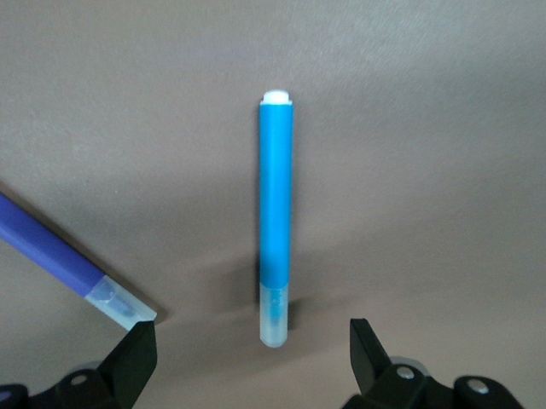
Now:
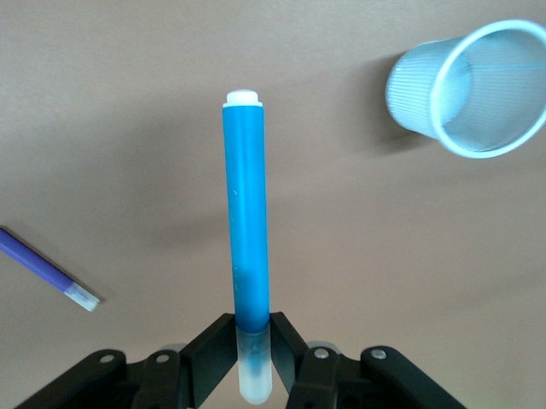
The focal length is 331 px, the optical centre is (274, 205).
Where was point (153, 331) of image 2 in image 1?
[261, 380]
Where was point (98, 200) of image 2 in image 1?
[160, 77]
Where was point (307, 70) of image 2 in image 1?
out of view
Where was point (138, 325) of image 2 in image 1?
[231, 369]
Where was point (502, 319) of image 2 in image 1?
out of view
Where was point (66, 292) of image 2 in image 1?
[89, 297]
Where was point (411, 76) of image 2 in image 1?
out of view
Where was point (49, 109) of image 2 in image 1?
out of view
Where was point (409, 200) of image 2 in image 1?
out of view
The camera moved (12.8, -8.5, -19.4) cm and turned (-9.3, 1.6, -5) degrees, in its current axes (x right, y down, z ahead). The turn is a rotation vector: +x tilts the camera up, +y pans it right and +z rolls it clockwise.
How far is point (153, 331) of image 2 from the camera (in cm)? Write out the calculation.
In image 1: (261, 380)
Lens distortion: small
Corrected for the turn = (261, 380) rotated by (9.3, -1.6, 5) degrees = (241, 314)
Parallax in x = 241 − 153 = 88 px
Pixels from centre = 241 − 274 = -33 px
Depth = (focal length × move right − pixels from centre × move ahead) / parallax = (331 × 12.8 − (-33) × (-19.4)) / 88 = (4236.8 − 640.2) / 88 = 3596.6 / 88 = 40.9 cm
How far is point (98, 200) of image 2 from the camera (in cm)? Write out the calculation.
In image 1: (160, 77)
Lens distortion: small
Corrected for the turn = (160, 77) rotated by (9.3, -1.6, 5) degrees = (155, -2)
Parallax in y = -2 − 200 = -202 px
Pixels from centre = -2 − 205 = -207 px
Depth = (focal length × move down − pixels from centre × move ahead) / parallax = (331 × (-8.5) − (-207) × (-19.4)) / (-202) = (-2813.5 − 4015.8) / (-202) = -6829.3 / (-202) = 33.8 cm
